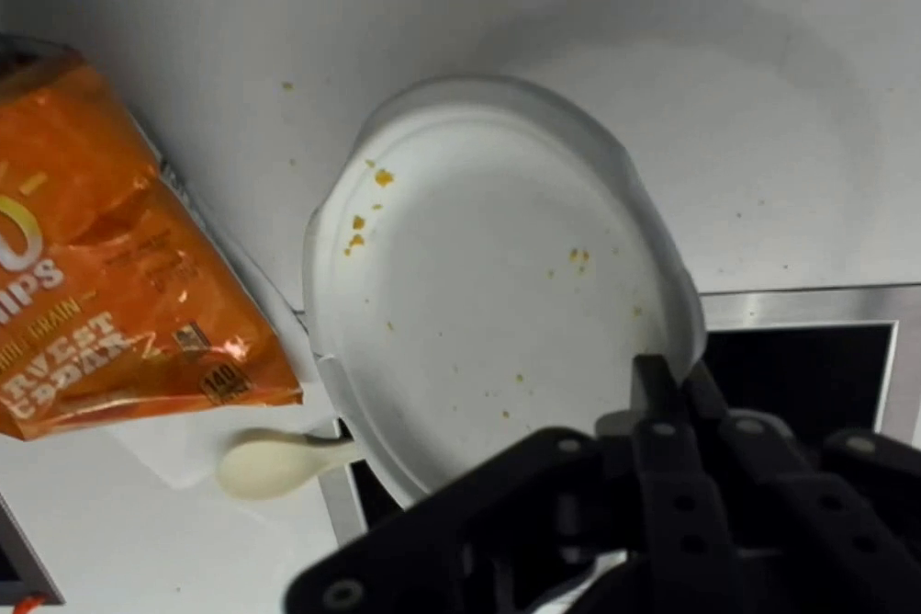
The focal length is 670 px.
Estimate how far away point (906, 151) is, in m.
0.252
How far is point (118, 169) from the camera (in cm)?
23.1
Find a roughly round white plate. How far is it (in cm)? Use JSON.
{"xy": [498, 281], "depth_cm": 19.7}
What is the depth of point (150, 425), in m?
0.334
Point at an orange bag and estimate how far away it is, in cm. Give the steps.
Pixel: (110, 329)
Endpoints: (83, 61), (131, 418)
Apparent size = √((131 − 83)² + (418 − 61)²) = 360 px
Actual size ≈ 13.1 cm
Distance = focal length × actual size / apparent size = 670 × 13.1 / 360 = 24.4 cm
